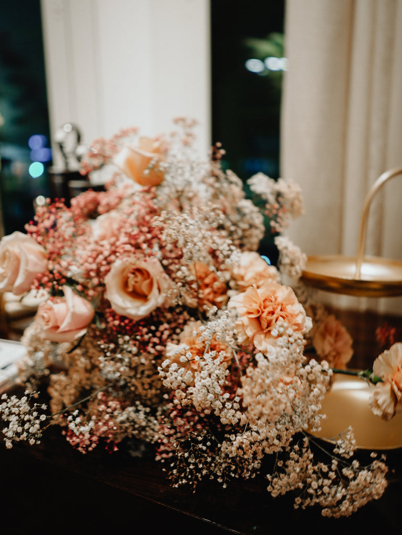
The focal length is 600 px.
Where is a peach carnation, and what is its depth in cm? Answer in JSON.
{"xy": [267, 313], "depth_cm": 54.4}
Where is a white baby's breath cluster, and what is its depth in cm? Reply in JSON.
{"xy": [327, 481], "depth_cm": 50.3}
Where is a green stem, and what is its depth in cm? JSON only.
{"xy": [360, 374], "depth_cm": 59.2}
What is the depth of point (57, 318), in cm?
62.7
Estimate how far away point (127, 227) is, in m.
0.675
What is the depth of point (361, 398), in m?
0.624
